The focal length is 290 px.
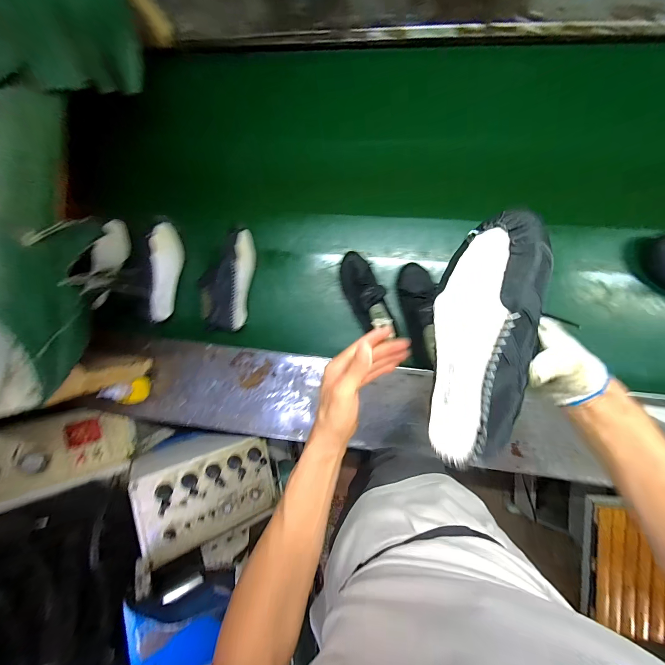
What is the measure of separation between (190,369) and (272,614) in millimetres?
619

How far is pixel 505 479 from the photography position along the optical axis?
1.329 metres

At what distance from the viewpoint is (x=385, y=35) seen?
67.4 cm

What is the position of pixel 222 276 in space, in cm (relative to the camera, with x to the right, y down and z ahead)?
(-27.2, -13.9, 70.7)

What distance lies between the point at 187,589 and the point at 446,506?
0.743m

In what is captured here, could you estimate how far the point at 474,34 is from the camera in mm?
647

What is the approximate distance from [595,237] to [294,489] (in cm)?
85.9

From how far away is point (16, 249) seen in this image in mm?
453

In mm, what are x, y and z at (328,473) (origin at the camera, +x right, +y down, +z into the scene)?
(-5, 167, 339)

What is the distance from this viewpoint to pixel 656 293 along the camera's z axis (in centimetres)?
66.3

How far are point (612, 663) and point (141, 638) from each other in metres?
0.905

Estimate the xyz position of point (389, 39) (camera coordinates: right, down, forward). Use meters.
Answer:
(0.135, -0.690, 0.676)

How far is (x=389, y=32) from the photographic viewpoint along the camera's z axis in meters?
0.670

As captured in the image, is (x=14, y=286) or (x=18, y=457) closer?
(x=14, y=286)

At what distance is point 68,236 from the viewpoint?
0.523 meters

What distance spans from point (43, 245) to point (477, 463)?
2.355 ft

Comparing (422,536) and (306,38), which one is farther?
(306,38)

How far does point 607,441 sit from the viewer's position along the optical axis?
13.14 inches

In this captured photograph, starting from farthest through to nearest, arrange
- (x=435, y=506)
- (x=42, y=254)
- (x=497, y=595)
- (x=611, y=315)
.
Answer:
(x=611, y=315) > (x=42, y=254) > (x=435, y=506) > (x=497, y=595)

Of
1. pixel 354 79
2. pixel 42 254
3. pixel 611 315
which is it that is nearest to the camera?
pixel 42 254

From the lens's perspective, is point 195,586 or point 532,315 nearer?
point 532,315

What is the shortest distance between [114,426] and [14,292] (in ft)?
1.864

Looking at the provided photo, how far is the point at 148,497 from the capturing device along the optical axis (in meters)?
0.713
